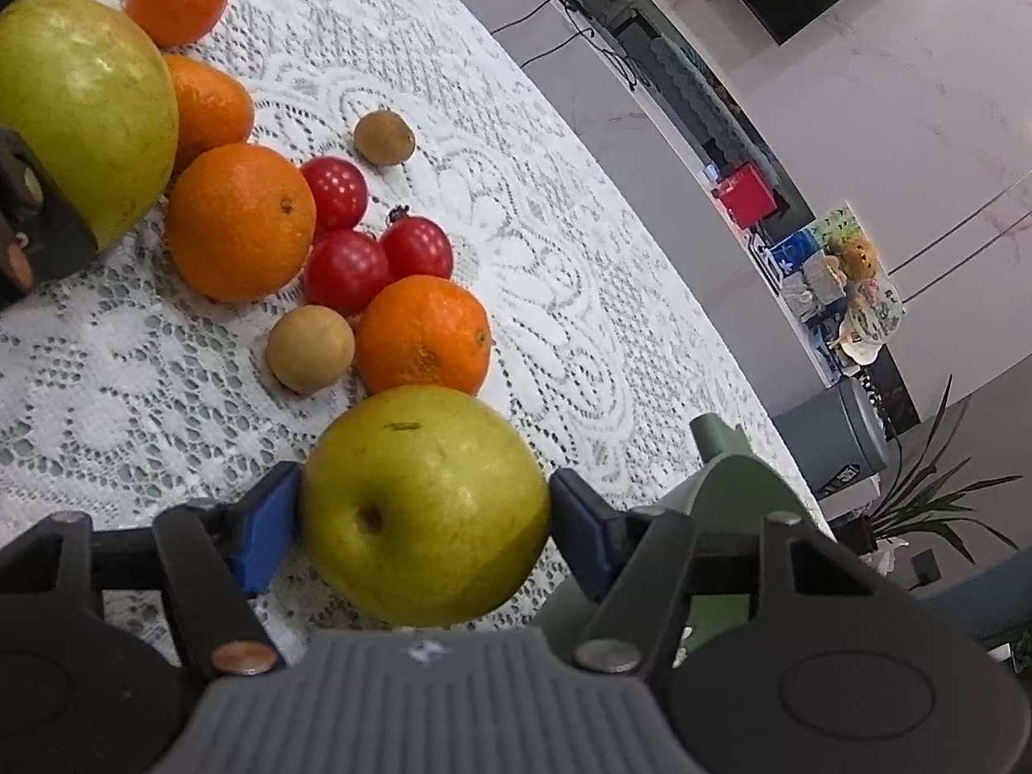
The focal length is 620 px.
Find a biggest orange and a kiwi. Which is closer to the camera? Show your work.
Biggest orange: pixel (241, 213), depth ≈ 16.2 cm
Kiwi: pixel (384, 139), depth ≈ 26.7 cm
Comparison: 16.2 < 26.7
Answer: biggest orange
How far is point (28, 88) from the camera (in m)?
0.106
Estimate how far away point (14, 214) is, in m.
0.083
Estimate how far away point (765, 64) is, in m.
1.392
